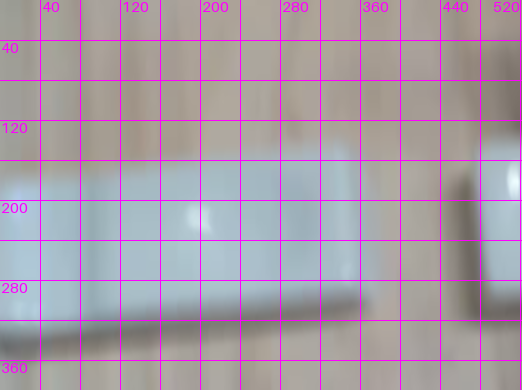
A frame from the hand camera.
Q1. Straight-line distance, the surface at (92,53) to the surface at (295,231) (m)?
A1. About 0.069 m, straight-line.

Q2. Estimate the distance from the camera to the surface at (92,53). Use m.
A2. Around 0.272 m.

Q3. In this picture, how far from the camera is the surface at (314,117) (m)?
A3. It's 0.257 m away.

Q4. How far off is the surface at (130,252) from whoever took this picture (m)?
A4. Close to 0.240 m.

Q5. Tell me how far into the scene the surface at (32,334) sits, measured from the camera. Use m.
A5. Roughly 0.243 m from the viewpoint.

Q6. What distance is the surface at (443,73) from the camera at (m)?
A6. I'd estimate 0.254 m.

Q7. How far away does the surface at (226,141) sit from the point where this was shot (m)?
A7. Roughly 0.259 m.

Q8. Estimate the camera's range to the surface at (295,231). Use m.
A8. Looks like 0.235 m.

